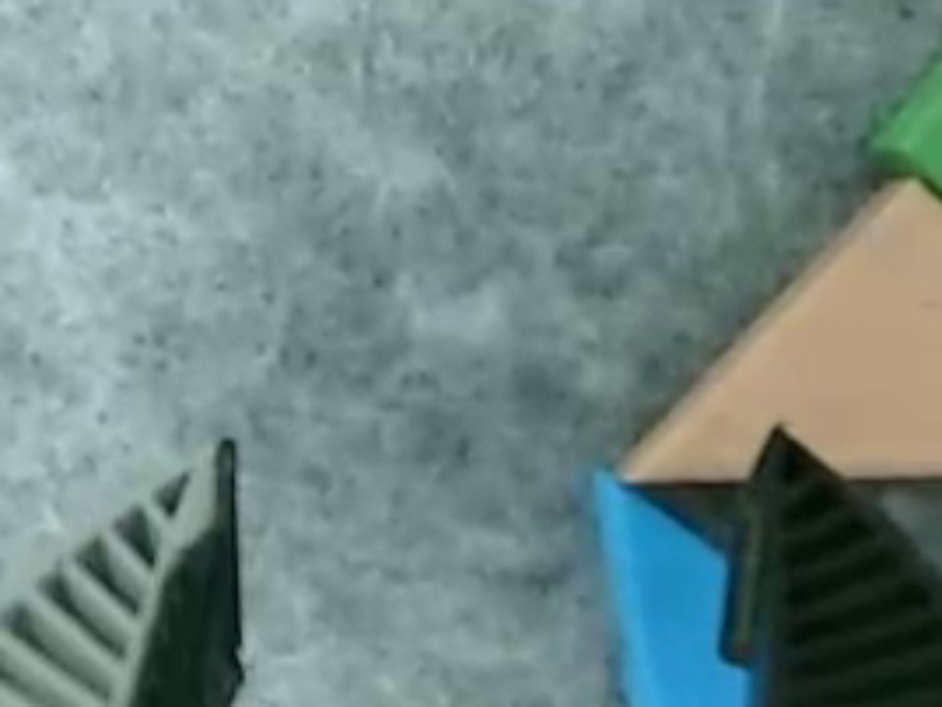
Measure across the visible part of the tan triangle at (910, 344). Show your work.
Physical size ≈ 2.4 cm
Opposite edges: (907, 180), (914, 477)
Apparent size = √((914 - 907)² + (477 - 180)²) = 297 px
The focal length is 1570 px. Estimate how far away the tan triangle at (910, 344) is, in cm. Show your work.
Depth = focal length × physical size / apparent size = 1570 × 2.4 / 297 = 12.7 cm
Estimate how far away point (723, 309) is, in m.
0.136
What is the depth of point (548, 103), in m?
0.135
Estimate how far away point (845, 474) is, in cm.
13.0
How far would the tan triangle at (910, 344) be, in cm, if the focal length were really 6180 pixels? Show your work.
Depth = focal length × physical size / apparent size = 6180 × 2.4 / 297 = 49.9 cm
